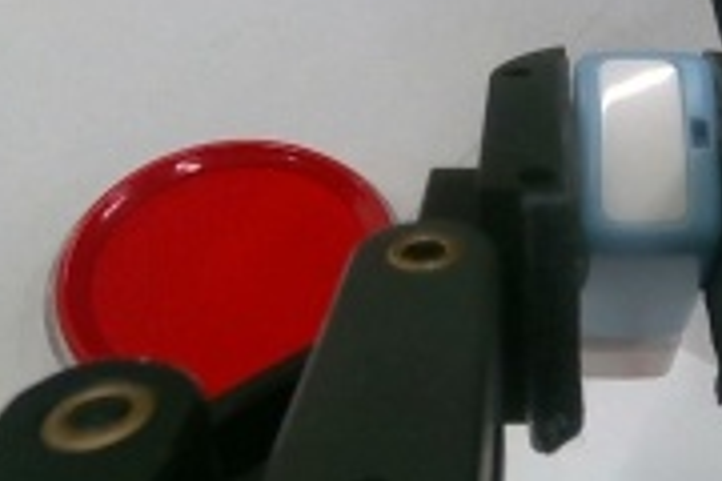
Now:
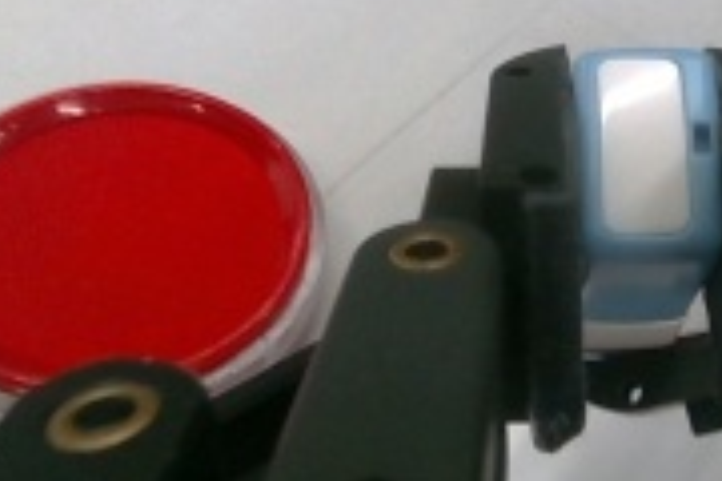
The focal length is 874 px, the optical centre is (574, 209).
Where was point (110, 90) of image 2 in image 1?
[217, 148]
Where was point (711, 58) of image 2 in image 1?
moved
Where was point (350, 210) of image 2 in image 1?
hidden
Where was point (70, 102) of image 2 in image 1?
[186, 160]
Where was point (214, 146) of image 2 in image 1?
[307, 189]
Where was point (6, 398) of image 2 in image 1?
hidden
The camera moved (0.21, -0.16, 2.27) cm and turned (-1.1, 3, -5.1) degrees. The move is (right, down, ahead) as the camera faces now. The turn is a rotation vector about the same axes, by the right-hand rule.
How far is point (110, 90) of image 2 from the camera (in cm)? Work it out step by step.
In image 1: (217, 148)
Lens distortion: small
Without the rotation = (217, 148) rotated by (1.1, -3, 5.1) degrees = (170, 95)
Parallax in x = 170 − 110 = 60 px
Pixels from centre = 170 − 574 = -404 px
Depth = (focal length × move right − pixels from centre × move ahead) ÷ parallax = (874 × 0.21 − (-404) × 2.27) ÷ 60 = (183.54 − (-917.08)) ÷ 60 = 1100.62 ÷ 60 = 18.3 cm
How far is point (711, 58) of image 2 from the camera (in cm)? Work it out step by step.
In image 1: it moved, so can't triangulate
Depth by eye ≈ 10.8 cm
